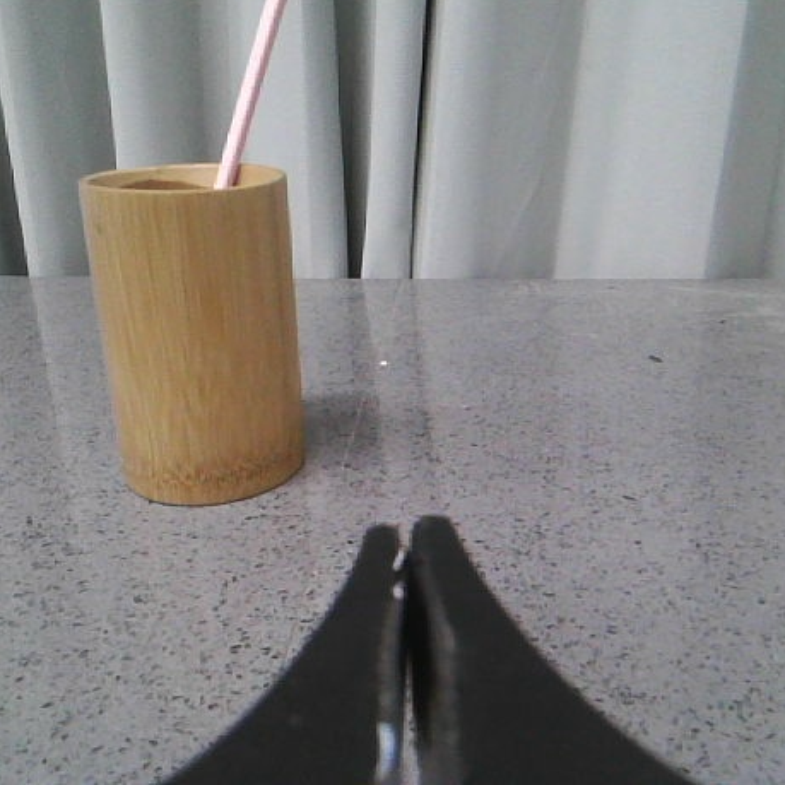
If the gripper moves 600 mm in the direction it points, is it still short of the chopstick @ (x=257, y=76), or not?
No.
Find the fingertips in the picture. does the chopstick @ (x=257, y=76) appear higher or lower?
Higher.
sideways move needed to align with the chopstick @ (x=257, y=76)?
Left 69 mm.
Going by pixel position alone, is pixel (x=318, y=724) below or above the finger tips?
Below.
